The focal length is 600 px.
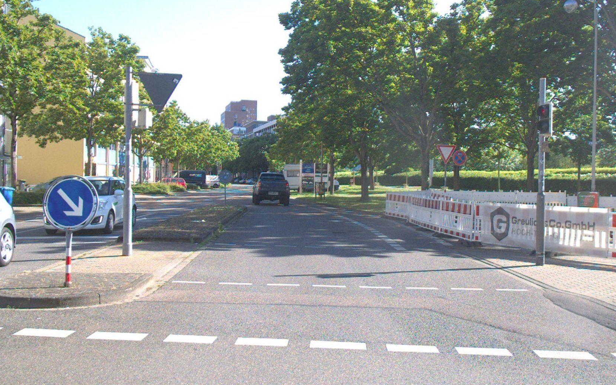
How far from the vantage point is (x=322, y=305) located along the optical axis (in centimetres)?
736

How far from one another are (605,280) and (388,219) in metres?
14.4

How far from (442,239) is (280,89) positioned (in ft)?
83.2

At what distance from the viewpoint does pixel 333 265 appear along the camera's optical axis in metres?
10.7

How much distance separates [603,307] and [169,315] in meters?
5.11

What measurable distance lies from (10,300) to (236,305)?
2606 millimetres

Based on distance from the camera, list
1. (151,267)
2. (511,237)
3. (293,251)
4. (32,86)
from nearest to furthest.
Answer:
(151,267) → (293,251) → (511,237) → (32,86)

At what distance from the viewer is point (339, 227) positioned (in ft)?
62.0

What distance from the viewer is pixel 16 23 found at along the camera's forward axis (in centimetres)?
2314

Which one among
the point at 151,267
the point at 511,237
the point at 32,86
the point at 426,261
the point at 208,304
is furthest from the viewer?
the point at 32,86

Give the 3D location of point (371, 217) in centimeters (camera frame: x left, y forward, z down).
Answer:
(-264, 2498, 98)

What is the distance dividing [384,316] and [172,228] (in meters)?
9.51

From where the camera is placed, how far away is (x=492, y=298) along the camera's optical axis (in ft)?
26.7

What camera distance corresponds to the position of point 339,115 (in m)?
35.3

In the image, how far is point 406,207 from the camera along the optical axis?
26.3 meters

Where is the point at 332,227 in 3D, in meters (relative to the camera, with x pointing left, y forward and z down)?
(-0.75, 18.88, 1.04)

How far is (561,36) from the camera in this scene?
28454 mm

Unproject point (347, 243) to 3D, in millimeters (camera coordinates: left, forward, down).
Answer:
(-953, 14651, 1177)

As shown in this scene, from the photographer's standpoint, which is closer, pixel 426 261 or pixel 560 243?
pixel 426 261

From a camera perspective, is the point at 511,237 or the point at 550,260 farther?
the point at 511,237

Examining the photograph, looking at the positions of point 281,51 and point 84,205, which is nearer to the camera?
point 84,205

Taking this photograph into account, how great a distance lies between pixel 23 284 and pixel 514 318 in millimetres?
5865

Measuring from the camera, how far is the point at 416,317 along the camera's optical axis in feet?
22.0
